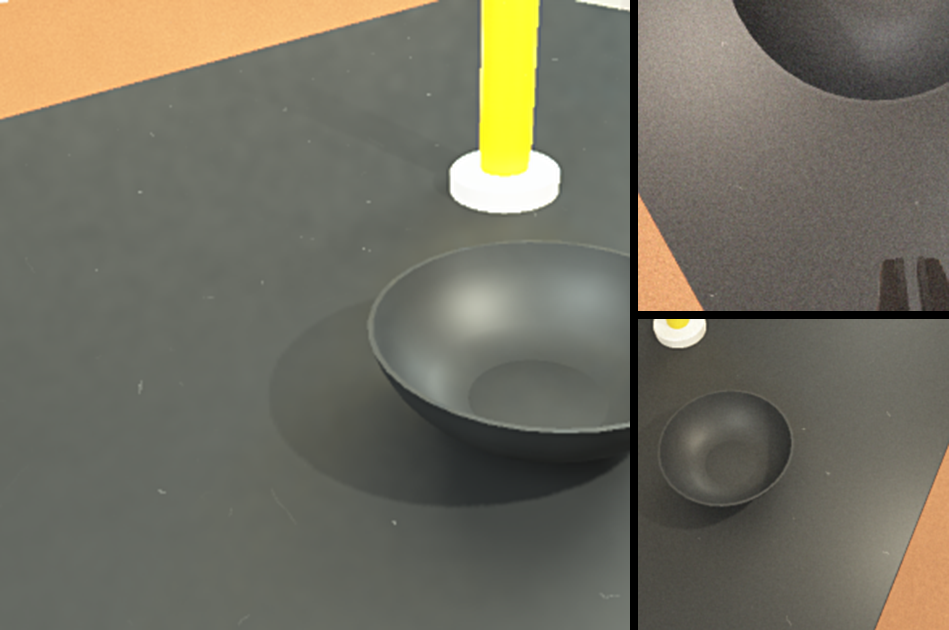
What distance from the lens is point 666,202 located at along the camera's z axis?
0.555 m

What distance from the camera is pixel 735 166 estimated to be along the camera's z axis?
0.510 meters

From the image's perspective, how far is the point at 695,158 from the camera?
515mm

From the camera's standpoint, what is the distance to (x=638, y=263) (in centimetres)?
164.0

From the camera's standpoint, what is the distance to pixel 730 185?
20.66 inches

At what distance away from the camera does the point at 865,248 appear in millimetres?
534
